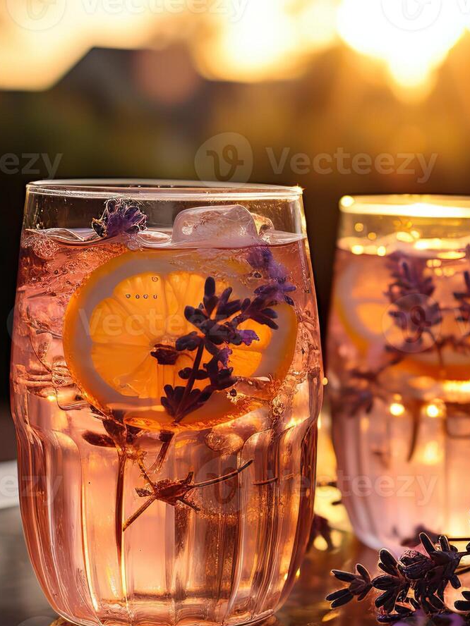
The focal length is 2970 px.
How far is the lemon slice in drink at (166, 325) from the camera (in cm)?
71.6
